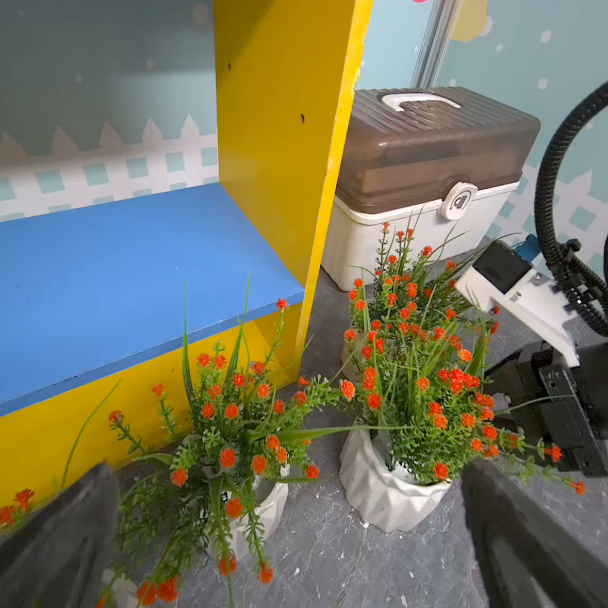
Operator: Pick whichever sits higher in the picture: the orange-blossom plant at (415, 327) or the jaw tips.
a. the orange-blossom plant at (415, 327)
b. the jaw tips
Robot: a. the orange-blossom plant at (415, 327)
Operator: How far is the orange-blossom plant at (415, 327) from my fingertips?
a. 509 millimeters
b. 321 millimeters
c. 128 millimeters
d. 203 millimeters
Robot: d. 203 millimeters
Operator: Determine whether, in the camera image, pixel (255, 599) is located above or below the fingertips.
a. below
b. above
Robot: a. below
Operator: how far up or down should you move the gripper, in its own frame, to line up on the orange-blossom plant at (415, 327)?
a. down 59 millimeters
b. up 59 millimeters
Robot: a. down 59 millimeters
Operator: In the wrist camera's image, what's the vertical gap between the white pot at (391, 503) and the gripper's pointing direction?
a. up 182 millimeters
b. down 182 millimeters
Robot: b. down 182 millimeters
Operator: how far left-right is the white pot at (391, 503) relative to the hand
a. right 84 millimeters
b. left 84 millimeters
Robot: a. right 84 millimeters
